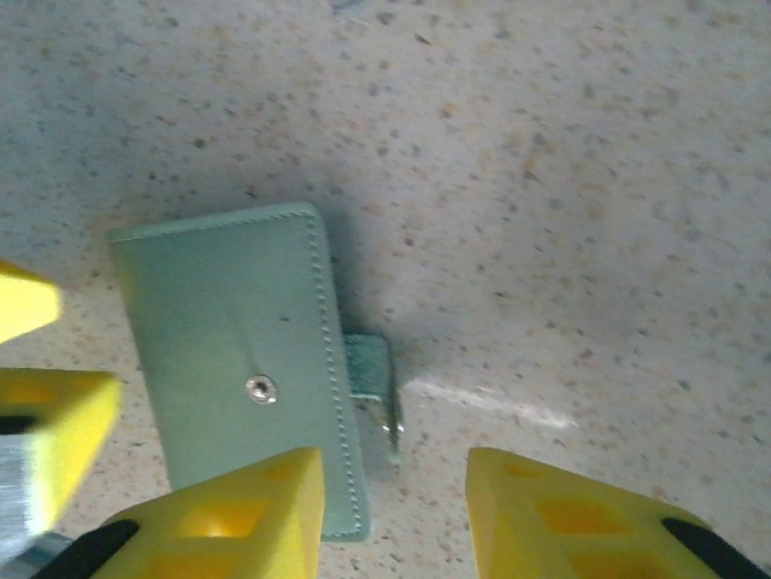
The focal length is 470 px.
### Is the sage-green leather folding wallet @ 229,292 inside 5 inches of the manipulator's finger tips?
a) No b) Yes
b) Yes

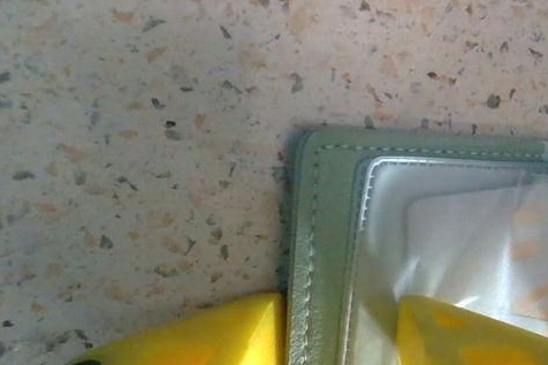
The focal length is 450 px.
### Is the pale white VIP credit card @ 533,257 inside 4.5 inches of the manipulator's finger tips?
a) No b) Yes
b) Yes

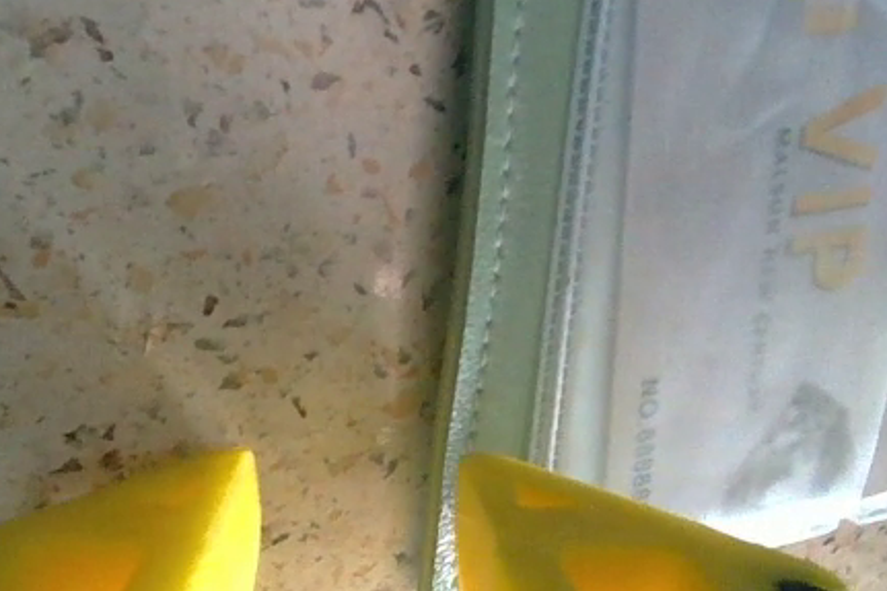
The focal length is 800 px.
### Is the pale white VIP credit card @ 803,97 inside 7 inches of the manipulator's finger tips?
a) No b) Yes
b) Yes

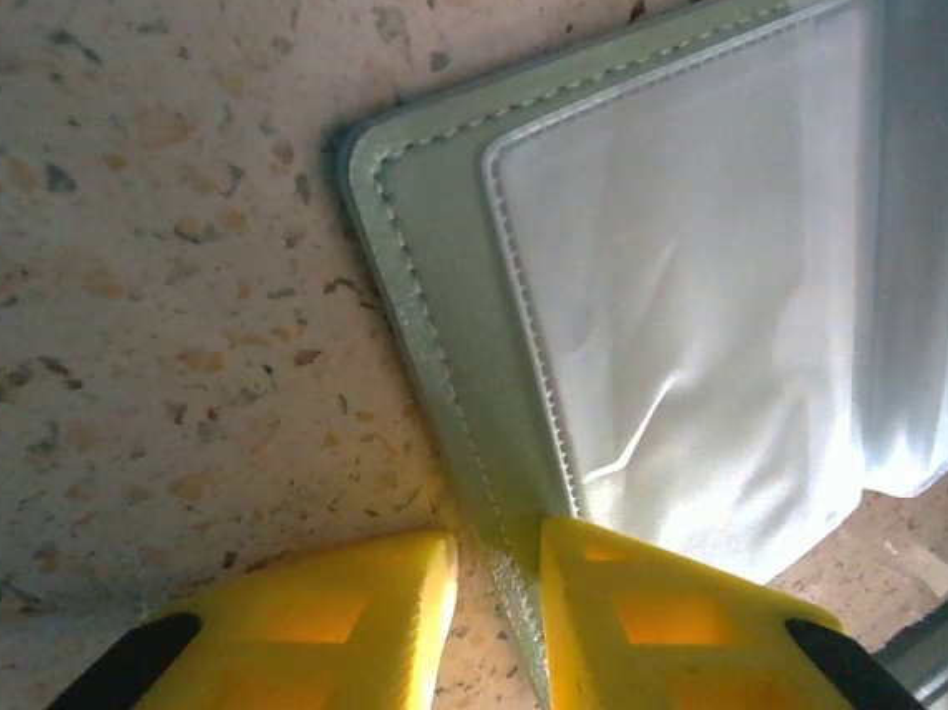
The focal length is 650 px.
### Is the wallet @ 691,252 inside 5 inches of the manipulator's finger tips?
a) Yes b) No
a) Yes

